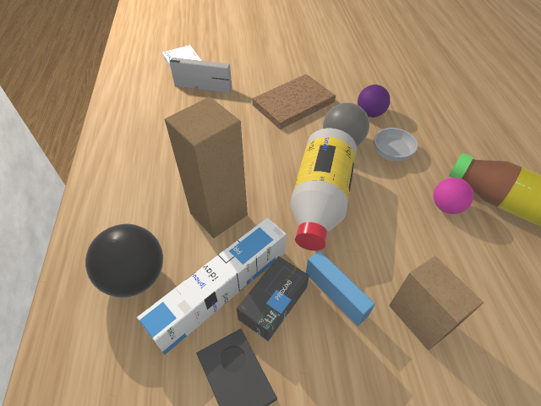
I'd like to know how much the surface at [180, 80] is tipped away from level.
Around 90°.
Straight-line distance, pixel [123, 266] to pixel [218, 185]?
Around 0.107 m.
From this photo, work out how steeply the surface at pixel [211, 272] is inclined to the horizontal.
Around 0°.
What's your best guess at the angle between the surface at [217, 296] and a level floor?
Around 89°.
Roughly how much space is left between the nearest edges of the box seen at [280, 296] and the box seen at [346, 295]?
Around 0.009 m.
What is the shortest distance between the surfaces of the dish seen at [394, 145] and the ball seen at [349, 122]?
Around 0.012 m.
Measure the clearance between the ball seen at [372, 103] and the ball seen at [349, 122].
Around 0.026 m.
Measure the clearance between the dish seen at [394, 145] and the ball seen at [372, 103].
Around 0.028 m.
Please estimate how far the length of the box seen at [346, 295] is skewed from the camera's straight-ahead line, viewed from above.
Around 40°.
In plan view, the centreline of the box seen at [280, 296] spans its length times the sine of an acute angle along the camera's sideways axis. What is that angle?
Around 35°.
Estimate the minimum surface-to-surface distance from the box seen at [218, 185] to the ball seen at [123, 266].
Around 0.051 m.
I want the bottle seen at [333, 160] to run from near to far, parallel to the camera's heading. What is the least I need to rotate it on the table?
Around 14°.
